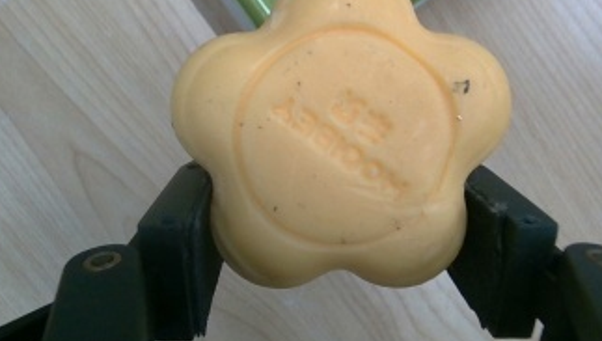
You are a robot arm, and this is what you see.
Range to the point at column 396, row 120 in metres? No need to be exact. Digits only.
0.07
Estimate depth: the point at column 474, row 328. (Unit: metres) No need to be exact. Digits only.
0.17
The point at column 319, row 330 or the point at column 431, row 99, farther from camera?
point at column 319, row 330
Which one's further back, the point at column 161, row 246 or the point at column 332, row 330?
point at column 332, row 330
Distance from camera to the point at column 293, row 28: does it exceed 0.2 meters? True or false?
false
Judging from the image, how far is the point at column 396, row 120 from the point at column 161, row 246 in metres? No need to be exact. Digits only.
0.05
